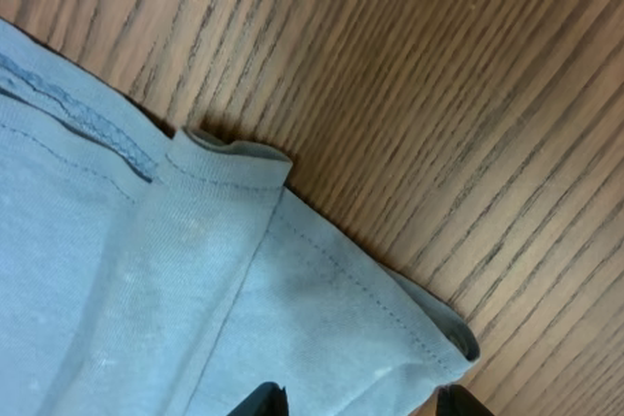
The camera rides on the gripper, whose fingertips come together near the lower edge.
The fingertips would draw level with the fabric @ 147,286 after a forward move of 0.06 m.
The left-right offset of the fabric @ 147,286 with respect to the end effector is 0.07 m to the left.
